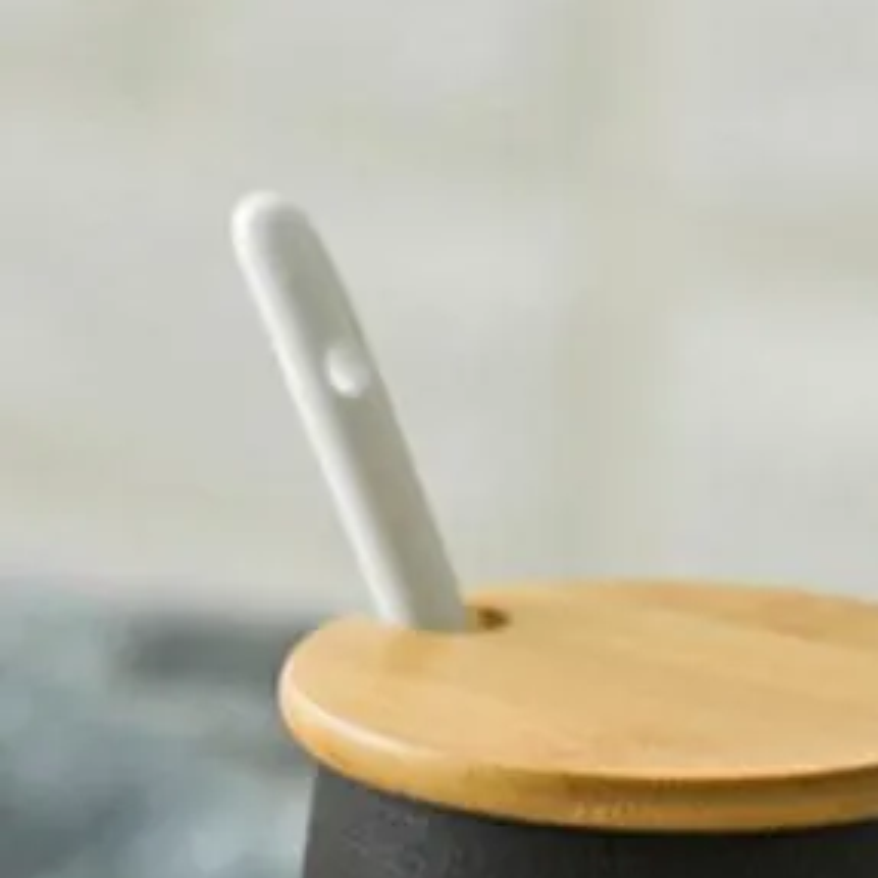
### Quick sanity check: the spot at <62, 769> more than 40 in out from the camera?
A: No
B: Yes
B

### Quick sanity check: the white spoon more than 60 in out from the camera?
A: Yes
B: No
B

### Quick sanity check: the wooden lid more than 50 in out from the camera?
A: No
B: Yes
A

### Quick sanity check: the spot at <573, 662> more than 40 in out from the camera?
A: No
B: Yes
A

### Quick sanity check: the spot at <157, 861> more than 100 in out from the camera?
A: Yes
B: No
B

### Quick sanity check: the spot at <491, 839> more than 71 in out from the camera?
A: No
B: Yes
A

